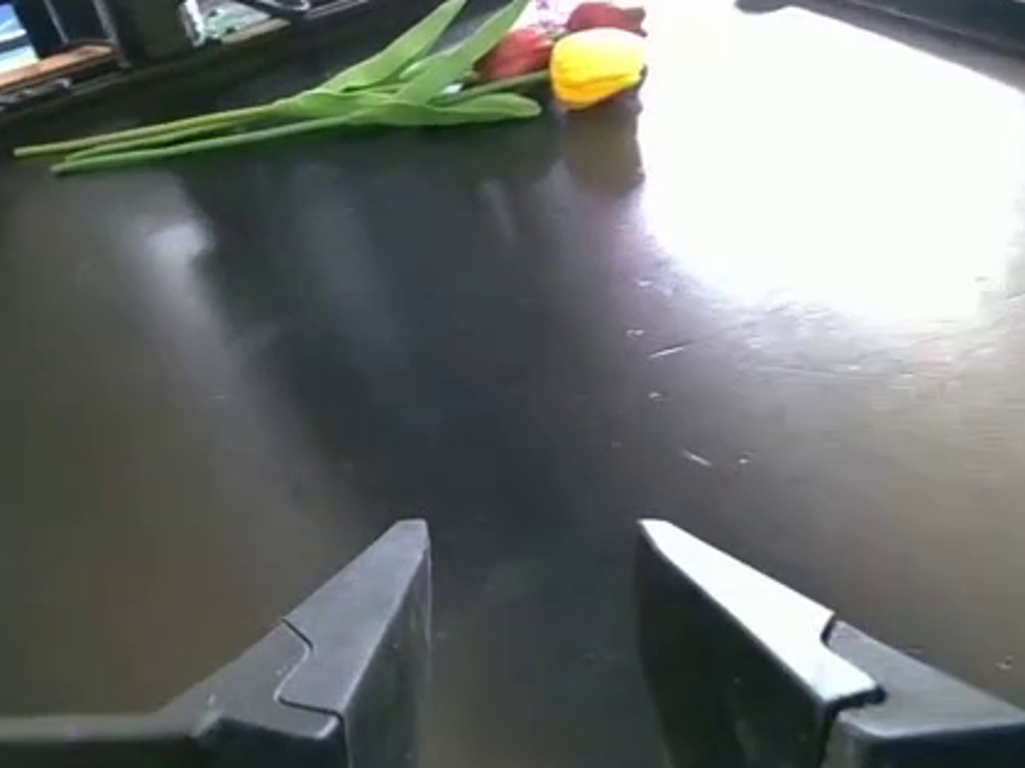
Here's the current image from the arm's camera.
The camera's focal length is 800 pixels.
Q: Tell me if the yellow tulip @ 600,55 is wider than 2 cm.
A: Yes.
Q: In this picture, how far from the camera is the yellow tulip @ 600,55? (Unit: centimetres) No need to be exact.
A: 40 cm.
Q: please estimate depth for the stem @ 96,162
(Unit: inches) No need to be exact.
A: 18 in.
